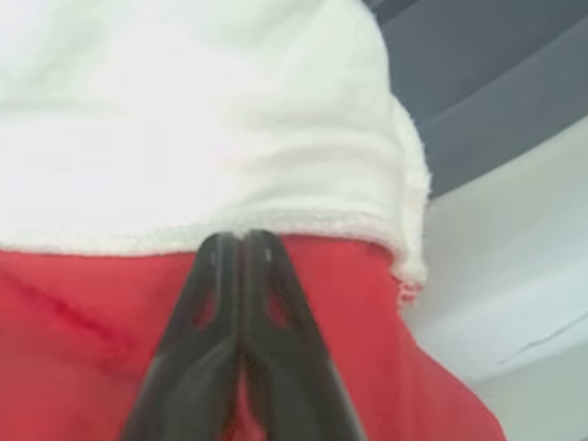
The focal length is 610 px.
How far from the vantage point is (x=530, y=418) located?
0.226 meters

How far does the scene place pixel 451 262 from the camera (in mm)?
159

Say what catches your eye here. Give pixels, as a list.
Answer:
- red garment [31,412]

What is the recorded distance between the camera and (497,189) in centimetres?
14.2

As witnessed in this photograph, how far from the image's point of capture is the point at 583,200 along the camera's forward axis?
0.485 feet

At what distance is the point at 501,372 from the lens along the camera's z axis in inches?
7.07

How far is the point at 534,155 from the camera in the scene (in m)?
0.136

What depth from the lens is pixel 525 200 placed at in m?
0.146

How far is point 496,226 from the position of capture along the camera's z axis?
151mm
